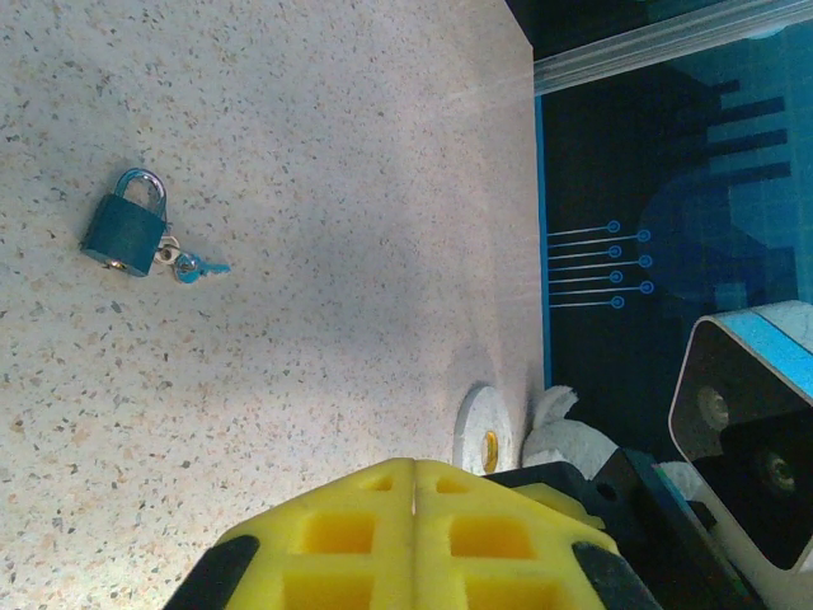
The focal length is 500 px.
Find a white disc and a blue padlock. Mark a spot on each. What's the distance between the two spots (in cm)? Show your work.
White disc: pixel (484, 441), depth ≈ 48.4 cm
Blue padlock: pixel (122, 238), depth ≈ 18.7 cm
Offset across the image ≈ 24.4 cm
Depth offset = 48.4 − 18.7 = 29.7 cm
Total distance = √(offset across the image² + depth offset²) = √(24.4² + 29.7²) = 38.4 cm
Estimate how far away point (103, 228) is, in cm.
18.3
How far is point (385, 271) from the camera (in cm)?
36.0
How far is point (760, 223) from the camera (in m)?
0.623
